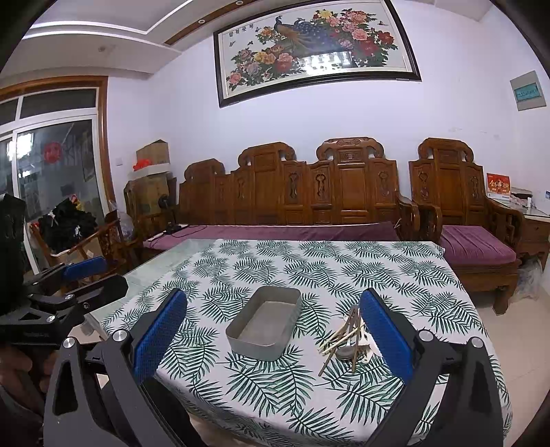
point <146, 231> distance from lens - 184 cm
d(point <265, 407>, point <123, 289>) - 31 cm
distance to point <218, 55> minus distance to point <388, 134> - 23 cm
